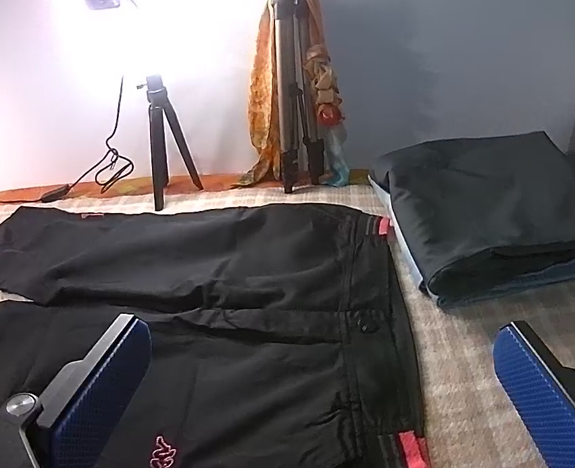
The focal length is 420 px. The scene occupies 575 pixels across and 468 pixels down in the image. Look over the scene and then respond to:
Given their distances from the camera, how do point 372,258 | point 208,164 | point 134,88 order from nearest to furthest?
1. point 372,258
2. point 134,88
3. point 208,164

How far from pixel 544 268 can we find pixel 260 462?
35.0 cm

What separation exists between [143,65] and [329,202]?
1.148 ft

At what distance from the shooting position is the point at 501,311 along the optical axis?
1.321 feet

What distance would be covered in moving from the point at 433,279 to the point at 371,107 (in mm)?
391

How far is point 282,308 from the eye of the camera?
1.394 ft

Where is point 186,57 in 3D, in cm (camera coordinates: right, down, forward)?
(-17.1, -28.7, 63.5)

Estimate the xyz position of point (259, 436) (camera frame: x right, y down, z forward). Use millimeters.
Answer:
(-24, 162, 306)

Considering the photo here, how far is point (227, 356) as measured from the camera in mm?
382

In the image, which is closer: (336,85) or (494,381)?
(494,381)

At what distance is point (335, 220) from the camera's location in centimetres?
55.4

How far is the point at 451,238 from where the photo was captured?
41.2 centimetres

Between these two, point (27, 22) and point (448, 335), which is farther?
point (27, 22)

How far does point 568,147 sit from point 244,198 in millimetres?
625

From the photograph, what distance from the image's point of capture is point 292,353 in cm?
37.9

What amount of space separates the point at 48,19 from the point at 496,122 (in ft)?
2.741

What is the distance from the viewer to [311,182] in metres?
0.689

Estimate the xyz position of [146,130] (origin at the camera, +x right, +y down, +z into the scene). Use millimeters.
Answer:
(-250, -177, 688)

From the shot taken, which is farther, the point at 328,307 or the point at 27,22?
the point at 27,22

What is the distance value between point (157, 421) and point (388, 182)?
0.384 meters

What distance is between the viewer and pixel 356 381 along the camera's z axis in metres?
0.342

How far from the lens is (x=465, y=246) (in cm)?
38.6

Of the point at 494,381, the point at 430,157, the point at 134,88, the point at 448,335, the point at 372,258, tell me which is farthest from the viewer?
the point at 134,88
